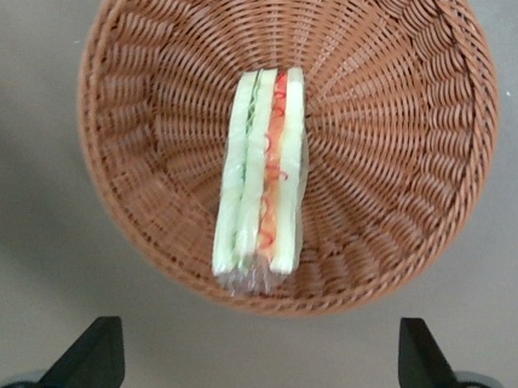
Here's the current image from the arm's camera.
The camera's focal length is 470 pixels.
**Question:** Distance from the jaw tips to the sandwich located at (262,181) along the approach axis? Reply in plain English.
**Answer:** The sandwich located at (262,181) lies ahead of the gripper tips, along the gripper axis, by 13.9 cm.

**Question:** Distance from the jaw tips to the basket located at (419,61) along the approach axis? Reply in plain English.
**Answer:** The basket located at (419,61) lies ahead of the gripper tips, along the gripper axis, by 20.5 cm.

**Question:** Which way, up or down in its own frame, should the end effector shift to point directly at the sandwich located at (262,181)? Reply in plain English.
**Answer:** In the gripper's own frame, the vertical direction toward the sandwich located at (262,181) is up.

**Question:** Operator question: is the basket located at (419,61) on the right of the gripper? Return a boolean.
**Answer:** True

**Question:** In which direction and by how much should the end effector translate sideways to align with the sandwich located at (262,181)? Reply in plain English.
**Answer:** The lateral offset of the sandwich located at (262,181) from the gripper fingertips is 1.1 cm to the left.

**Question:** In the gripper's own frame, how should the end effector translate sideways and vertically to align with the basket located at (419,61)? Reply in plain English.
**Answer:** Aligning the claw with the basket located at (419,61) in gripper coordinates takes 10.2 cm to the right and 10.4 cm up.

